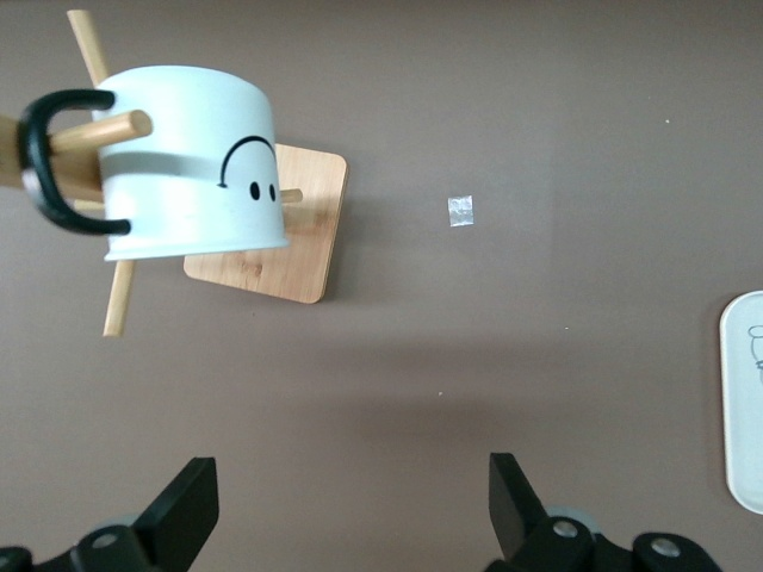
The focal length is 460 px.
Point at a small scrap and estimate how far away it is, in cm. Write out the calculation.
Position in the image: (461, 211)
Edge pixels: (460, 197), (462, 226)
Apparent size = √((462 − 460)² + (226 − 197)²) = 29 px
Actual size ≈ 3.0 cm
Depth = focal length × actual size ÷ apparent size = 460 × 3.0 ÷ 29 = 47.6 cm
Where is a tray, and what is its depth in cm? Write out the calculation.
Position in the image: (745, 406)
Edge pixels: (740, 296), (740, 504)
Apparent size = 504 − 296 = 208 px
Actual size ≈ 20.6 cm
Depth = focal length × actual size ÷ apparent size = 460 × 20.6 ÷ 208 = 45.6 cm
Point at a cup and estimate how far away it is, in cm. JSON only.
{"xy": [192, 161], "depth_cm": 21.3}
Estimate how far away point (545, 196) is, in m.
0.467
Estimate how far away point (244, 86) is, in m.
0.231
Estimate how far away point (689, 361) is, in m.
0.457
